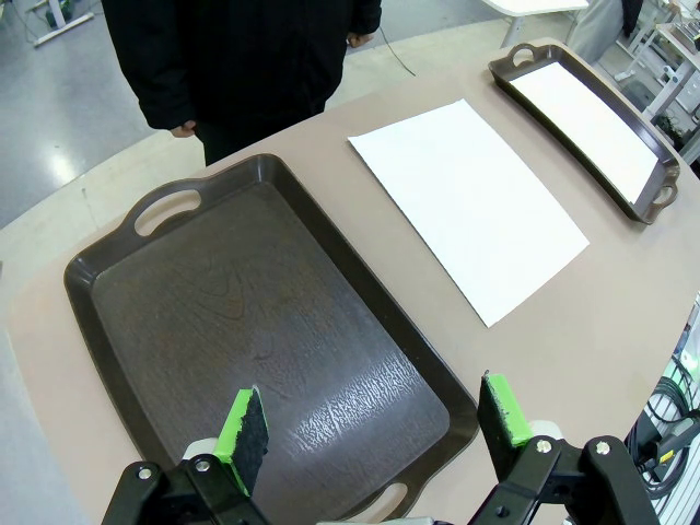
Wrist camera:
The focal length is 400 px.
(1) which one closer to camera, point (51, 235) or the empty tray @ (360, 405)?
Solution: empty tray @ (360, 405)
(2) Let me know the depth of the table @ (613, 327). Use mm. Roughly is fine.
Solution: 447
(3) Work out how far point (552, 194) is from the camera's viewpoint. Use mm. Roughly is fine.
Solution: 522
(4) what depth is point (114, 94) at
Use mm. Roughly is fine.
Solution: 1659
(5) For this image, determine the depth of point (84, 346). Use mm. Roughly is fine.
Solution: 357
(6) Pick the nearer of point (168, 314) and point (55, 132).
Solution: point (168, 314)
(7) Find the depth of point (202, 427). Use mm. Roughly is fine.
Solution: 340
